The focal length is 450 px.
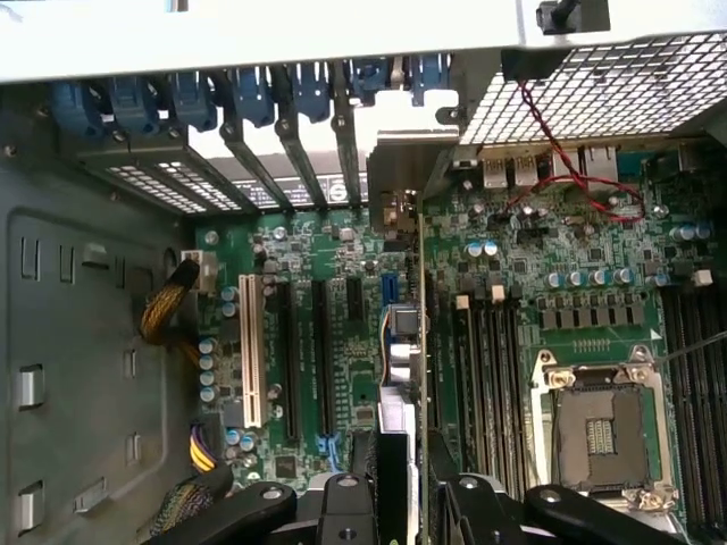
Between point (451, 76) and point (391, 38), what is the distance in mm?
44

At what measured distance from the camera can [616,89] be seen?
0.179m

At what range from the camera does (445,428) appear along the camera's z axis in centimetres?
25.8

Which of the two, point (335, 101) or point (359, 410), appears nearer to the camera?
point (335, 101)

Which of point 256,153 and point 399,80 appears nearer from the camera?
point 399,80

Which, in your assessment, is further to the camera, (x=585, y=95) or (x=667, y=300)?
(x=667, y=300)

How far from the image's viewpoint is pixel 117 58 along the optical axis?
0.398ft

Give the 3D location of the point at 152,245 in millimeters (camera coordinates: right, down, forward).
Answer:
(-111, -17, 235)

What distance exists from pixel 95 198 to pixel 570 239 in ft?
0.820

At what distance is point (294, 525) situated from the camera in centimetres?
9.5

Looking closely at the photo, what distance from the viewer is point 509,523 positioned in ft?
0.284

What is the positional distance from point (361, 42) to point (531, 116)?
11.2cm

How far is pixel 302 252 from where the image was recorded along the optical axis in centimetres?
27.0

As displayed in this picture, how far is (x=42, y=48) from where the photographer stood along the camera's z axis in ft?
0.397

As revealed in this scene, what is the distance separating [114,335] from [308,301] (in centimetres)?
10.6

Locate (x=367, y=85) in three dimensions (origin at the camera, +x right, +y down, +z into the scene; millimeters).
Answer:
(2, -67, 155)

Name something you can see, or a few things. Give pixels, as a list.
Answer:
- gpu (400, 342)

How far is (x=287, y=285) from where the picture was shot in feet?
0.854
